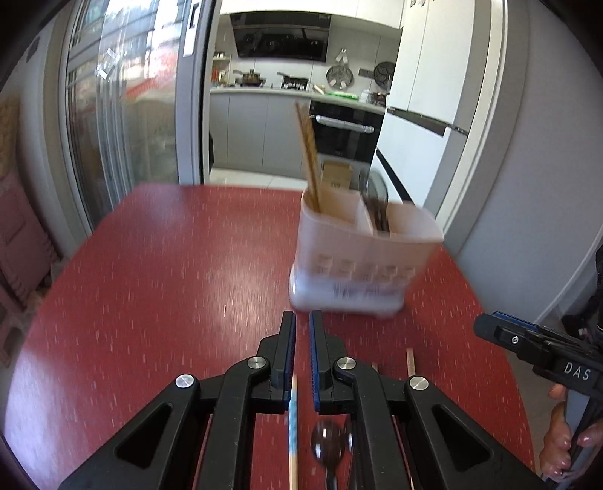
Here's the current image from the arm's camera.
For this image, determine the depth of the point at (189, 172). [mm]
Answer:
about 528 millimeters
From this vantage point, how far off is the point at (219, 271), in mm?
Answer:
about 320 millimeters
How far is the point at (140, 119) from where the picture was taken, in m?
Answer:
about 0.489 meters
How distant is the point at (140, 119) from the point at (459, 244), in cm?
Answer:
about 98.0 centimeters
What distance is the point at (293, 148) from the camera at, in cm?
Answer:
about 181.9 centimeters
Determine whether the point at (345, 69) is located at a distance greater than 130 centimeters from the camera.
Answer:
yep
